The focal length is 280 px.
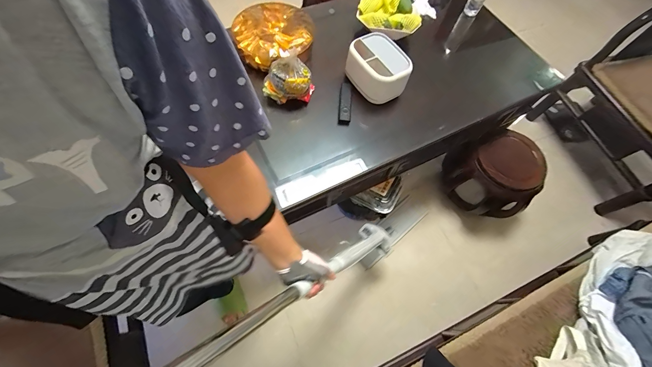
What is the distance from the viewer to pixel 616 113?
1284mm

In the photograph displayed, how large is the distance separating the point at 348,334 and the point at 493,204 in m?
0.828

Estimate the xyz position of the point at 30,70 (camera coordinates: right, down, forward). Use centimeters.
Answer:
(-16.6, -6.4, 15.6)

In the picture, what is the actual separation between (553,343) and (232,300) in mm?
1047

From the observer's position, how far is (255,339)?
1159mm

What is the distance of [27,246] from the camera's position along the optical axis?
280mm

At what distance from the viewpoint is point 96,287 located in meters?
0.474

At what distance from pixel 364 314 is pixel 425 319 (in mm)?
259

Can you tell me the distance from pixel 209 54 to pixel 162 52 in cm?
4.8

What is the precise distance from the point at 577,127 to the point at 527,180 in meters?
0.758

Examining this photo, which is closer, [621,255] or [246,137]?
[246,137]

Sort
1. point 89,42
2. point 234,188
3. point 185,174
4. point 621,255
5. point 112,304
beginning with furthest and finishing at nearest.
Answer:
1. point 621,255
2. point 112,304
3. point 185,174
4. point 234,188
5. point 89,42

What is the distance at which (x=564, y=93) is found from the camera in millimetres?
1470

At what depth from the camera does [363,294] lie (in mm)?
1262

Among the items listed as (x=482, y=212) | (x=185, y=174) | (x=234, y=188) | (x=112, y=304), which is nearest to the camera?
(x=234, y=188)

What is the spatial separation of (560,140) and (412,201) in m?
1.050

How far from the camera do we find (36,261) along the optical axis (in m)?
0.339

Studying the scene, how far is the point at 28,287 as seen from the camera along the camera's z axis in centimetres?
40.3

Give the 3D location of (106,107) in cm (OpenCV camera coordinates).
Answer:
(-16.2, -5.6, 20.4)

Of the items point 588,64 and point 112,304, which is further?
point 588,64

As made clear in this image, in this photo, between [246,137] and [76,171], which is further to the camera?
[246,137]

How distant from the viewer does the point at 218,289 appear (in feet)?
3.650

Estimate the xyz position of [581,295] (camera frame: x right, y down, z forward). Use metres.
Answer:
(0.767, 0.335, 0.830)
